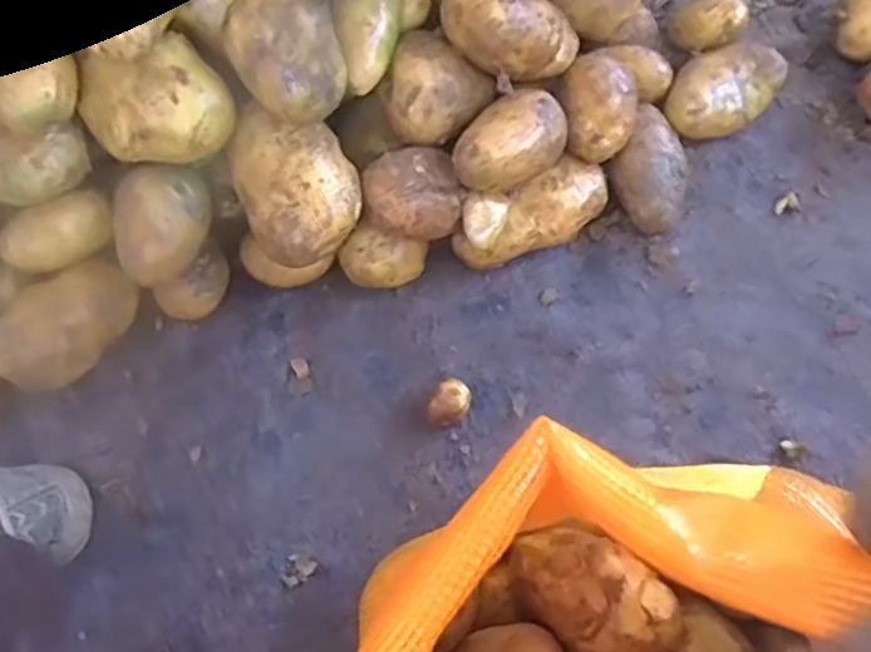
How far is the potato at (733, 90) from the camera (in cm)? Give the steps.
Endpoints: (671, 124), (779, 52)
Real size ≈ 10.7 cm
Size in pixels = √((779 - 671)² + (124 - 52)²) = 130 px
Focal length ≈ 760 px
Depth = focal length · real size / size in pixels = 760 · 10.7 / 130 = 62.6 cm
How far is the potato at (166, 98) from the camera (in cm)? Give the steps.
Endpoints: (78, 103), (235, 103)
Real size ≈ 10.3 cm
Size in pixels = 235 - 78 = 157 px
Depth = focal length · real size / size in pixels = 760 · 10.3 / 157 = 49.9 cm
